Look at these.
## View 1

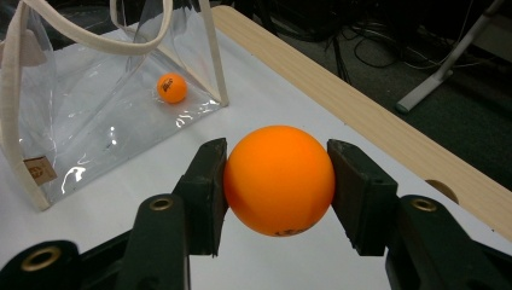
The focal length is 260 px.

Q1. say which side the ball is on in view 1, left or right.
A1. left

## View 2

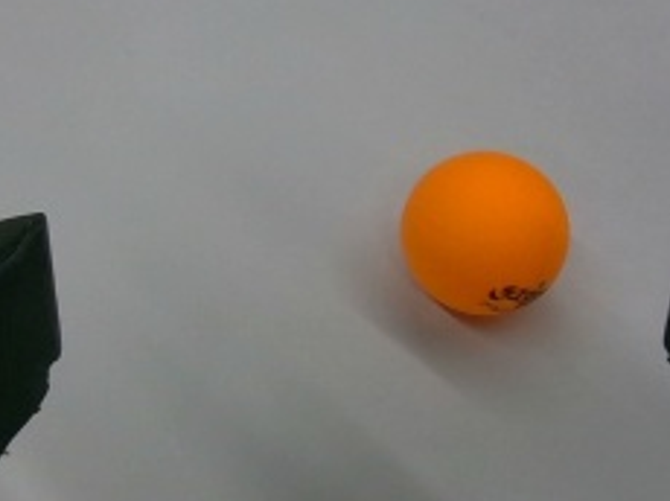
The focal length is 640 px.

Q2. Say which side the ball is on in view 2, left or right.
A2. right

